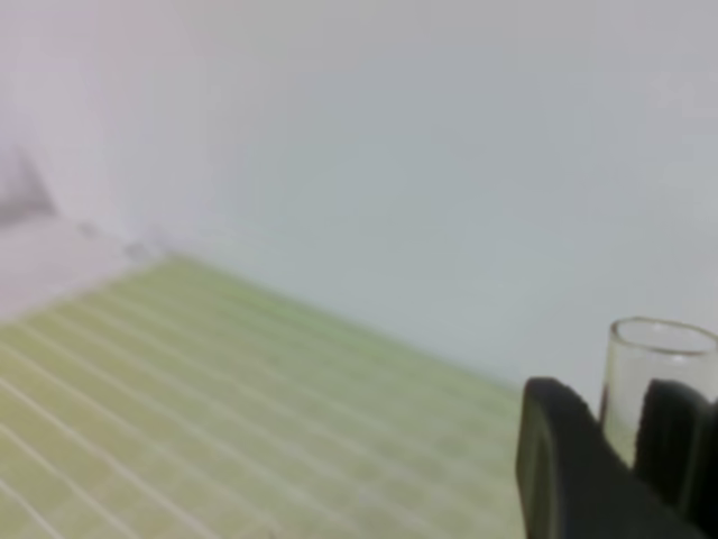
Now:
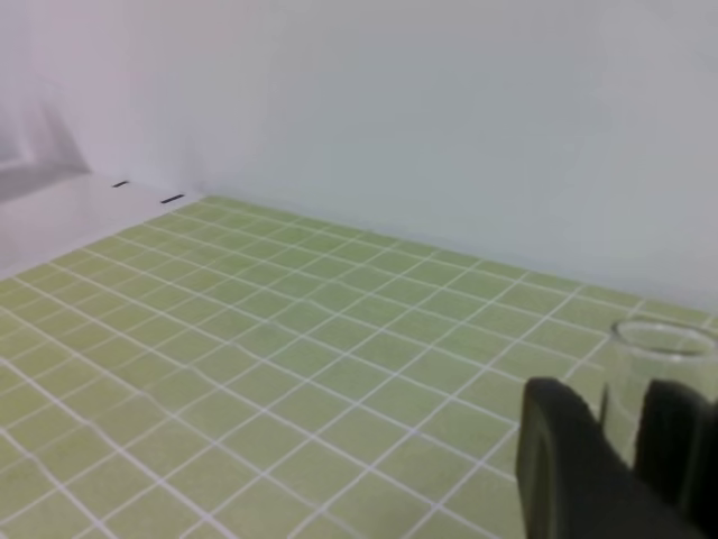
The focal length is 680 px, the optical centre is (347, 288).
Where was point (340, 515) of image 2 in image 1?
[279, 518]
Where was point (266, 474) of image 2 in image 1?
[231, 489]
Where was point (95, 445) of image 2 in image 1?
[109, 463]
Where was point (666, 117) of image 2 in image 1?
[508, 268]
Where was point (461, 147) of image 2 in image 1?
[379, 260]
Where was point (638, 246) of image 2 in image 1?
[490, 346]
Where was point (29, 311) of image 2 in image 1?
[37, 353]
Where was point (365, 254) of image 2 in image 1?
[303, 326]
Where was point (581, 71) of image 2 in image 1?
[459, 228]
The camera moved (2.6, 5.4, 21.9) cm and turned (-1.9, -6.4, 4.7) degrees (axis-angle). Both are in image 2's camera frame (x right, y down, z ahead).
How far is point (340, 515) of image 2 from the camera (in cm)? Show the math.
Match in image 1: (279, 518)
Lens distortion: small
Without the rotation = (279, 518) rotated by (1.9, 6.4, -4.7) degrees = (373, 494)
Shift in x = 373 - 340 = 33 px
Pixels from centre = 373 - 347 = 26 px
Depth = (focal length * move right - pixels from centre * move ahead) / shift = (680 * 2.6 - 26 * 21.9) / 33 = (1768 - 569.4) / 33 = 1198.6 / 33 = 36.3 cm
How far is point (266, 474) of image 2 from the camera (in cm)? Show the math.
Match in image 1: (231, 489)
Lens distortion: small
Without the rotation = (231, 489) rotated by (1.9, 6.4, -4.7) degrees = (324, 468)
Shift in x = 324 - 266 = 58 px
Pixels from centre = 324 - 347 = -23 px
Depth = (focal length * move right - pixels from centre * move ahead) / shift = (680 * 2.6 - (-23) * 21.9) / 58 = (1768 - (-503.7)) / 58 = 2271.7 / 58 = 39.2 cm
